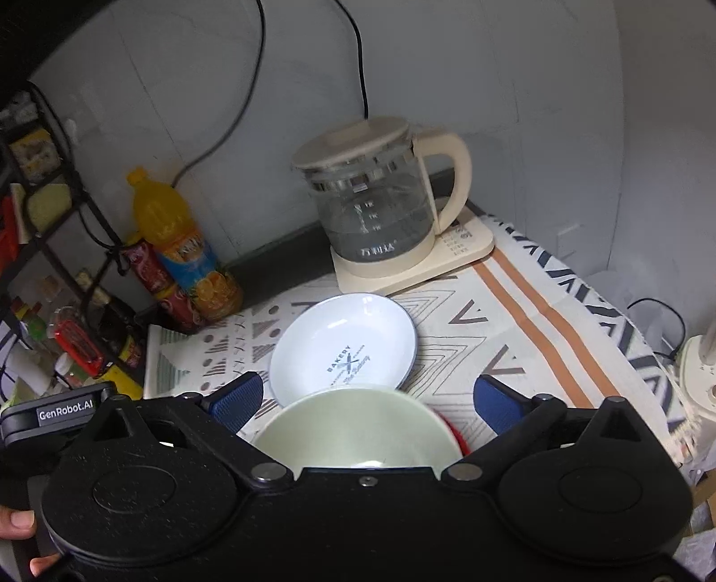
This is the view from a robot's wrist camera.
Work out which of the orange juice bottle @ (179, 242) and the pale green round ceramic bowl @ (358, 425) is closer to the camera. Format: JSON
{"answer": "pale green round ceramic bowl"}
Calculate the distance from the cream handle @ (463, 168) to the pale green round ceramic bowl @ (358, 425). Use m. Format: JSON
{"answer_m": 0.314}
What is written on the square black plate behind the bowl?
The plate is round and white.
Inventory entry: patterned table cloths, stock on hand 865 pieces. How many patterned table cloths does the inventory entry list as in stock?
The entry lists 865 pieces in stock.
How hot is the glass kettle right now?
Can't tell from a photo.
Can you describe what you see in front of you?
A black gripper is over a pale bowl and a white plate on a patterned cloth, with a glass kettle, a bottle of orange drink and a rack of items near a tiled wall.
